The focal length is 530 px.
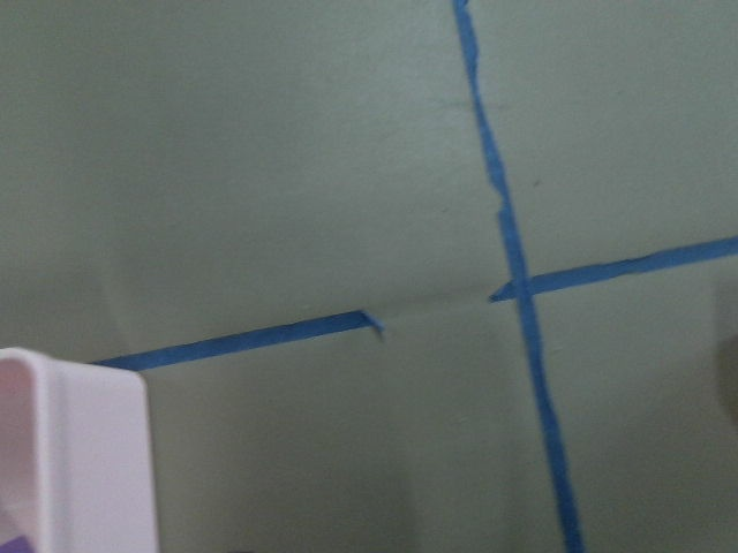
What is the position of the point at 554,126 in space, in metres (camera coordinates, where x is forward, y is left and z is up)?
(0.316, -0.110, 0.088)

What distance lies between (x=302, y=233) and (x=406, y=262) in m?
0.064

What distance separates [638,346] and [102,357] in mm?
306

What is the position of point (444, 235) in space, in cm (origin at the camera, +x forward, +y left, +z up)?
(31.0, -4.4, 2.3)

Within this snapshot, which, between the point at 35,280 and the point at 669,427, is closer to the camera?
the point at 669,427

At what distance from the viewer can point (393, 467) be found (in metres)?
0.293

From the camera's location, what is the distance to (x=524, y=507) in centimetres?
28.6

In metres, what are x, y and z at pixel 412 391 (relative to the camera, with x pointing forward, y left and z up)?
(0.298, -0.024, -0.065)

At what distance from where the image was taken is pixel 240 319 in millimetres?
310

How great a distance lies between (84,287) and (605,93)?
13.10 inches

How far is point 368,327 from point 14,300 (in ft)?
0.704

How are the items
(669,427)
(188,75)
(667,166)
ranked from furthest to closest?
(188,75) > (667,166) > (669,427)

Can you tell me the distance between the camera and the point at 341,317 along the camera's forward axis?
0.307m

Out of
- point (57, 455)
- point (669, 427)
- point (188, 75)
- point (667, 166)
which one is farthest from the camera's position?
point (188, 75)

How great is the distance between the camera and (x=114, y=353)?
0.311 meters

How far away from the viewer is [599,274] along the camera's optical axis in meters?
0.302

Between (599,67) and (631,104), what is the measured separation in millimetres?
30

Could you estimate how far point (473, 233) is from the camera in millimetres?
309

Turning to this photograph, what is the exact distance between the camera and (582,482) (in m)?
0.286

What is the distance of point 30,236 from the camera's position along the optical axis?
12.81 inches

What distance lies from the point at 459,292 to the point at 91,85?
26.6 centimetres

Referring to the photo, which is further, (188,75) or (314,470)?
(188,75)

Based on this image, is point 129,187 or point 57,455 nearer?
point 57,455
